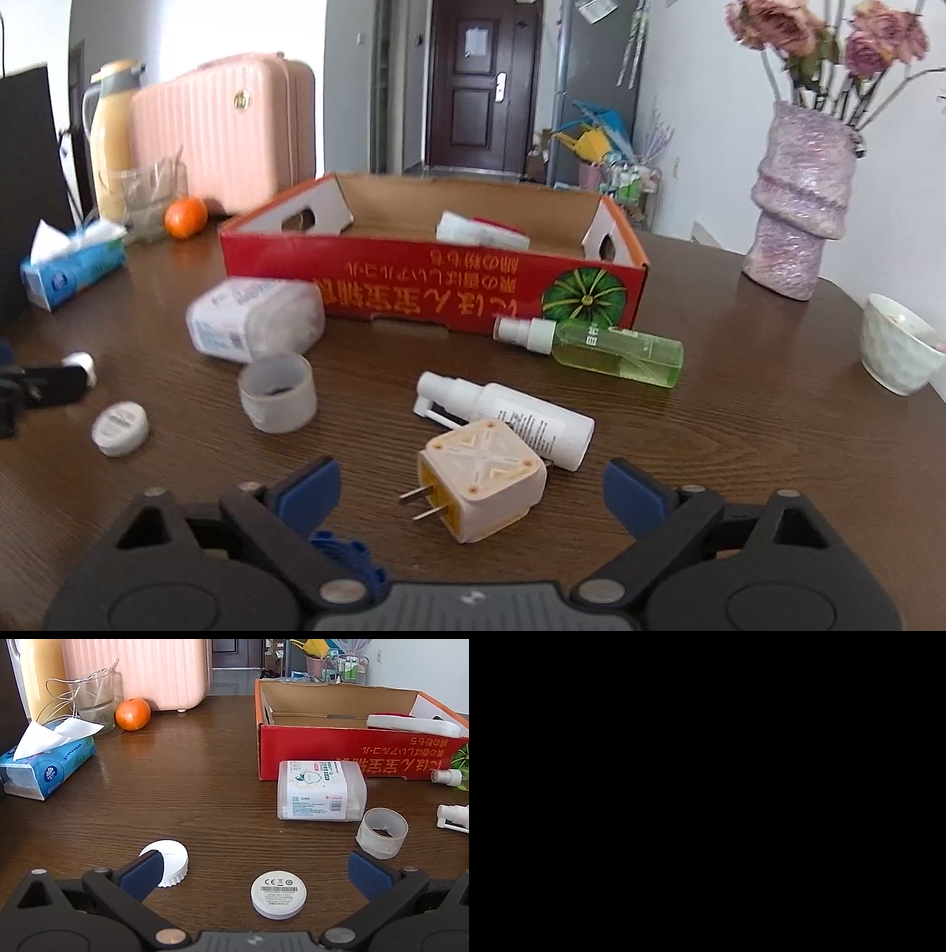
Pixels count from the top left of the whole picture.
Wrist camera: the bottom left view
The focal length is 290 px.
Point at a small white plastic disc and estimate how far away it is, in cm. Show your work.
Location: (278, 894)
Endpoints: (250, 895), (307, 895)
Size in pixels = 307 − 250 = 57 px
Real size ≈ 4.1 cm
Distance from the camera = focal length × real size / size in pixels = 290 × 4.1 / 57 = 20.9 cm
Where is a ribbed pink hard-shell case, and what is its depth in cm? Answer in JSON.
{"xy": [142, 647], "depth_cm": 45.9}
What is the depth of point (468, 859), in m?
0.224
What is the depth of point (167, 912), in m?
0.191
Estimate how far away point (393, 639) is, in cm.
147.0
